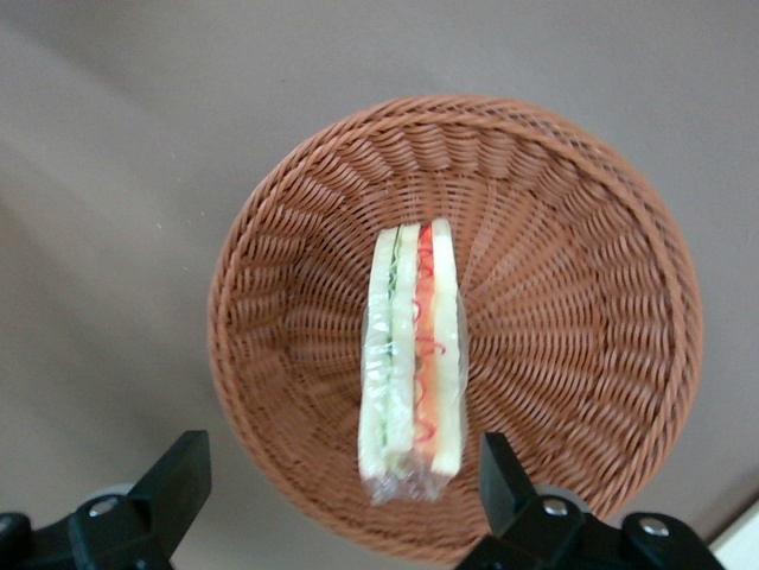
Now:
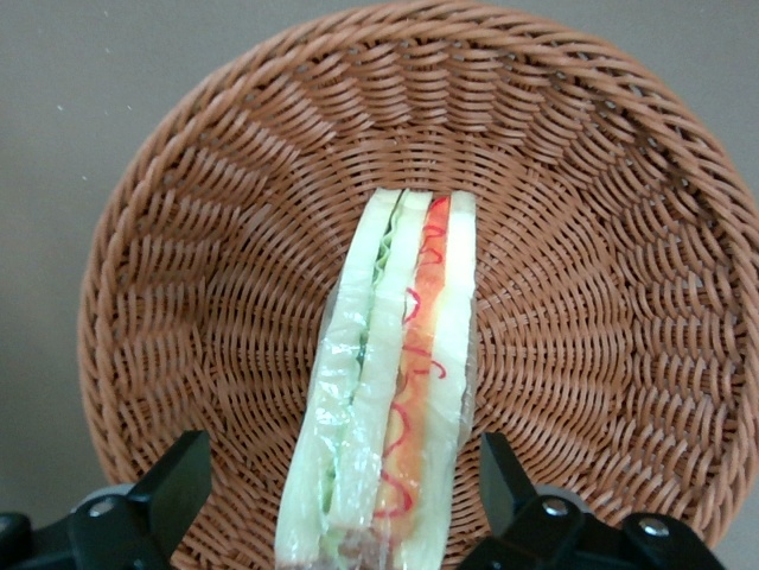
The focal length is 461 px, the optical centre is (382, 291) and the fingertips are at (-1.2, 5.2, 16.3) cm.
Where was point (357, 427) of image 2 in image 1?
[393, 394]
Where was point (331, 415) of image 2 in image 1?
[377, 390]
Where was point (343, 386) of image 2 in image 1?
[381, 372]
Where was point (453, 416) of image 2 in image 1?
[454, 375]
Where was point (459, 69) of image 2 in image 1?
[414, 138]
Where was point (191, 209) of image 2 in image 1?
[262, 276]
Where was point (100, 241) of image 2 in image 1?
[212, 312]
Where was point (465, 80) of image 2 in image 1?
[420, 143]
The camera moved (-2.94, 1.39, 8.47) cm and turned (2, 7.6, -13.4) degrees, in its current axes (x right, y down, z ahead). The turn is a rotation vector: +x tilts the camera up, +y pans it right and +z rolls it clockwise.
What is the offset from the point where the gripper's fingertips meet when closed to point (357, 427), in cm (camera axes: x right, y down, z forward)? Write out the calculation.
In image 1: (393, 394)
Lens distortion: small
With the camera's turn undone = (393, 394) rotated by (-2, -7.6, 13.4) degrees = (305, 404)
Shift in x = 305 − 357 = -52 px
Pixels from centre = 305 − 382 = -77 px
Depth = (focal length × move right − pixels from centre × move ahead) / shift = (461 × (-2.94) − (-77) × 8.47) / (-52) = (-1355.34 − (-652.19)) / (-52) = -703.15 / (-52) = 13.5 cm
Right of the camera = (x − centre x) × depth / focal length = (357 − 382) × 13.5 / 461 = -0.7 cm
Down from the camera = (y − centre y) × depth / focal length = (427 − 291) × 13.5 / 461 = 4.0 cm
From the fingertips = (right, down, depth) − fingertips = (-0.7, 4.0, 13.5) − (-1.2, 5.2, 16.3) = (0.5, -1.2, -2.8) cm
Would the fingertips close on that exact spot? maybe
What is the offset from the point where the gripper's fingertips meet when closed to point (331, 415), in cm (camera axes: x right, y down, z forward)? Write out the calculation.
In image 1: (377, 390)
Lens distortion: small
With the camera's turn undone = (377, 390) rotated by (-2, -7.6, 13.4) degrees = (290, 397)
Shift in x = 290 − 331 = -41 px
Pixels from centre = 290 − 382 = -92 px
Depth = (focal length × move right − pixels from centre × move ahead) / shift = (461 × (-2.94) − (-92) × 8.47) / (-41) = (-1355.34 − (-779.24)) / (-41) = -576.1 / (-41) = 14.1 cm
Right of the camera = (x − centre x) × depth / focal length = (331 − 382) × 14.1 / 461 = -1.6 cm
Down from the camera = (y − centre y) × depth / focal length = (415 − 291) × 14.1 / 461 = 3.8 cm
From the fingertips = (right, down, depth) − fingertips = (-1.6, 3.8, 14.1) − (-1.2, 5.2, 16.3) = (-0.4, -1.4, -2.2) cm
Would the fingertips close on that exact spot? maybe
